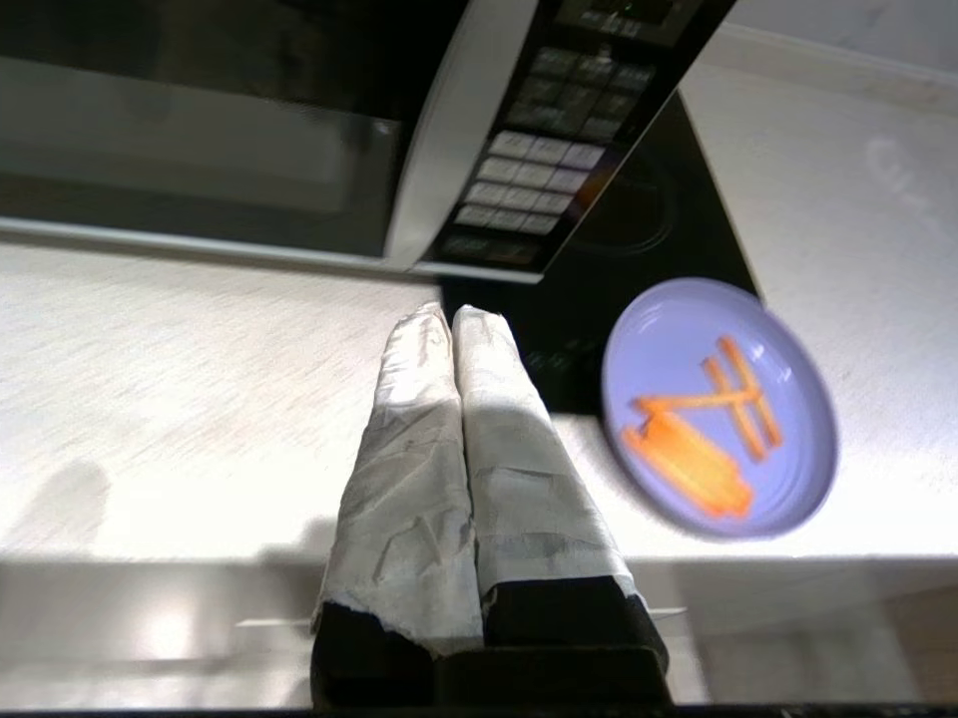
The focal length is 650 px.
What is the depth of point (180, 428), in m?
0.401
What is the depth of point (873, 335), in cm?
61.9
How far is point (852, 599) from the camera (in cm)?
46.7
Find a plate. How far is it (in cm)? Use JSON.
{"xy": [693, 310], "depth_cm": 52.3}
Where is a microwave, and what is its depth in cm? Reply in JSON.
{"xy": [396, 136], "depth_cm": 35.5}
